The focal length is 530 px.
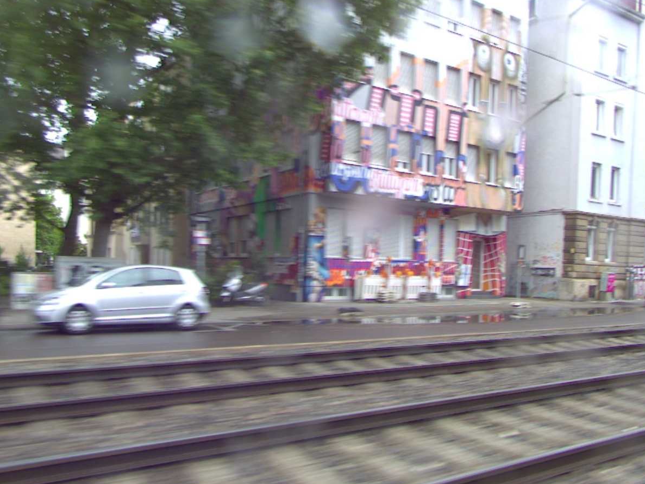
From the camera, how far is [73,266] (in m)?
16.1

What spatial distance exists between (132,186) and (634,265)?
28.9 metres

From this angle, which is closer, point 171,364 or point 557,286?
point 171,364

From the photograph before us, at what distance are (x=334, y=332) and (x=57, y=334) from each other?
6.06 meters

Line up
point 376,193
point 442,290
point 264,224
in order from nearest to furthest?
point 376,193
point 264,224
point 442,290

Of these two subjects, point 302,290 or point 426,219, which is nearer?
point 302,290

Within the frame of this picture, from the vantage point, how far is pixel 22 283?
15359 millimetres

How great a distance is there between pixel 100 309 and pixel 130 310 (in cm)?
69

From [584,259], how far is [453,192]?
966cm

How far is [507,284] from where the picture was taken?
3212 centimetres

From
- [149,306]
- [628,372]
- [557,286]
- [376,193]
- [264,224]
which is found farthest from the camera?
[557,286]

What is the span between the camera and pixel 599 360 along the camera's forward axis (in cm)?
918

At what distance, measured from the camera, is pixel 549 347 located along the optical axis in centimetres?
935

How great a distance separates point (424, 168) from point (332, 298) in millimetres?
7439

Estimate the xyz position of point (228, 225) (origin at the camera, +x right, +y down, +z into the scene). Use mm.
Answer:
(-5079, -859, 28384)

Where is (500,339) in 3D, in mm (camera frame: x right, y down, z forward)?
(3530, 1890, 11018)

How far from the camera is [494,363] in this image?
837 cm

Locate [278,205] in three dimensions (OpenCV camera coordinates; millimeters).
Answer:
(-2046, -1576, 24276)

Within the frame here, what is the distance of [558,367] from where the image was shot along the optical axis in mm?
8369

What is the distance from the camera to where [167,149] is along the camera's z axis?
54.7 ft

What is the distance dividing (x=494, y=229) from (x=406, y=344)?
2114cm

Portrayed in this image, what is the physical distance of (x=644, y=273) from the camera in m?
33.6

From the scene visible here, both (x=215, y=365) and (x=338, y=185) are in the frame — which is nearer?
(x=215, y=365)
